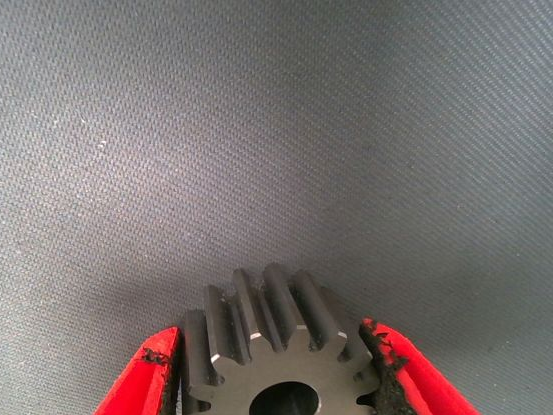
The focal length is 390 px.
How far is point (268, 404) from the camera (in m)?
0.087
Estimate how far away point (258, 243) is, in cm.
9.6
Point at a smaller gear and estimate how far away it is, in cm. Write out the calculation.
Location: (279, 394)
Edges: (182, 407), (357, 328)
Span in the image = sqrt((357 - 182)^2 + (407 - 328)^2) = 192 px
True span: about 4.0 cm
Depth = focal length * true span / span in the image = 390 * 4.0 / 192 = 8.1 cm
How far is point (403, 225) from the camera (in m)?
0.101
